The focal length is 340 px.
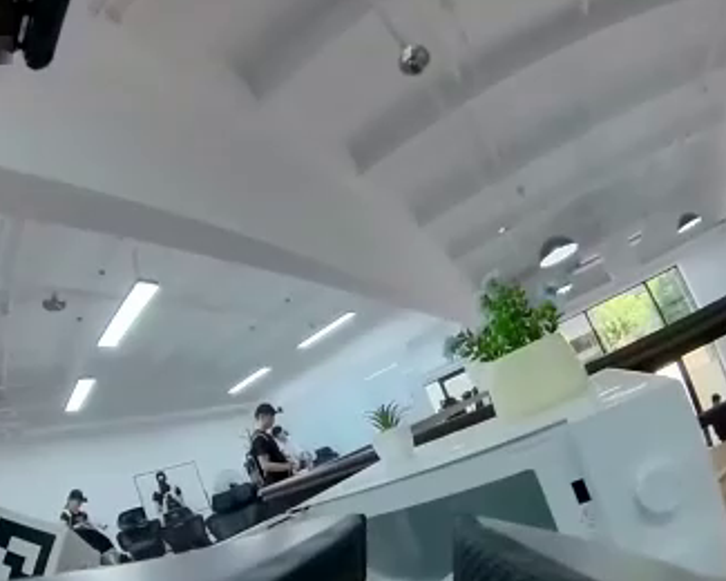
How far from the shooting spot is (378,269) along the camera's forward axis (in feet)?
9.532

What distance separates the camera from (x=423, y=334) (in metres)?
5.410

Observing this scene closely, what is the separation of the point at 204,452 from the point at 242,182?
216.34 inches

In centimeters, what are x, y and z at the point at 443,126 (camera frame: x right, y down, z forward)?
(81.4, -177.7, 345.2)

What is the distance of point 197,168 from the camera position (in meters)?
1.622

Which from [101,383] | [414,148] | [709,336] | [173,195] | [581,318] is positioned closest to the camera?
[709,336]

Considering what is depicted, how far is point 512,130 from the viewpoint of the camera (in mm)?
3767

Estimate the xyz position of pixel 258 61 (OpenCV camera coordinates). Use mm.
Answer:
(-786, -1685, 2296)

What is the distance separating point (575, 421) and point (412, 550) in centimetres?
41.1

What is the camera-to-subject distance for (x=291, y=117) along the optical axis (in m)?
2.851

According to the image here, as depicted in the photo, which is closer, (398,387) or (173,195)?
(173,195)

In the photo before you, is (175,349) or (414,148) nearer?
(414,148)

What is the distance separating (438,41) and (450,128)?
1034mm

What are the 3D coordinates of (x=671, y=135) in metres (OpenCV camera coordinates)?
(4.672, -2.695, 3.931)

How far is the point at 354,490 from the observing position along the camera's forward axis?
0.332 metres

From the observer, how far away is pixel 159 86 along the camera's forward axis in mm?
1618

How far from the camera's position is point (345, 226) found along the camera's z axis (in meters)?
2.742

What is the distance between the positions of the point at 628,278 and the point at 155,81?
6.971 m

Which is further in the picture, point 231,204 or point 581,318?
point 581,318

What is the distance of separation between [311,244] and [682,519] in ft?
7.130

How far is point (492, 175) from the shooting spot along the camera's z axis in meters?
4.416

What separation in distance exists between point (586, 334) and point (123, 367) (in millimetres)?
7735

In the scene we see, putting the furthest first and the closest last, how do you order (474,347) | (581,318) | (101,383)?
(581,318), (101,383), (474,347)
